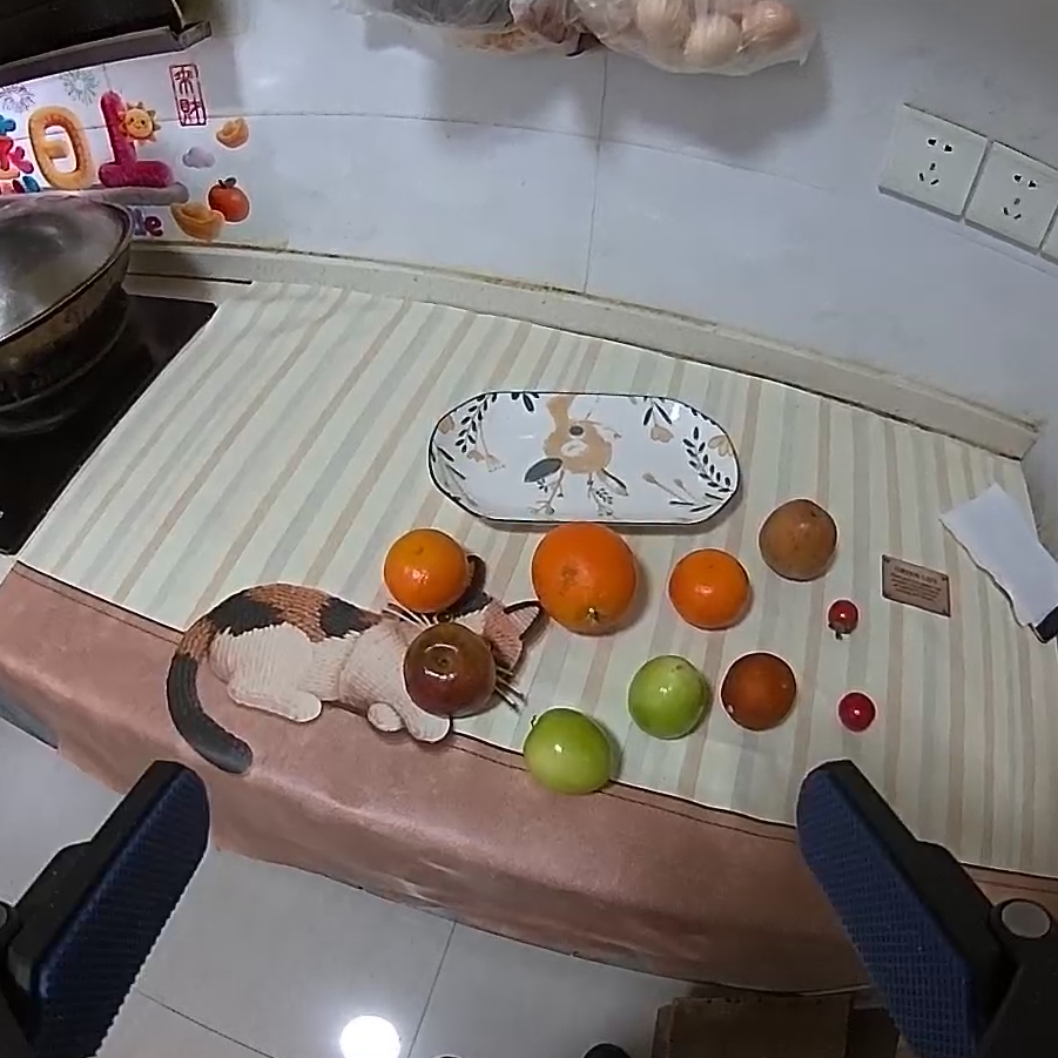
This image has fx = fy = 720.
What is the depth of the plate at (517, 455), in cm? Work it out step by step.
Physical size ≈ 28.0 cm
Edge pixels: (429, 455), (737, 460)
Size in the image = √((737 - 429)² + (460 - 455)²) = 308 px
Distance = focal length · physical size / size in the image = 720 · 28.0 / 308 = 65.5 cm
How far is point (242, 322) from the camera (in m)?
0.789
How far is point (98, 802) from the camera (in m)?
1.190
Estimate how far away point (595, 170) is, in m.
0.622
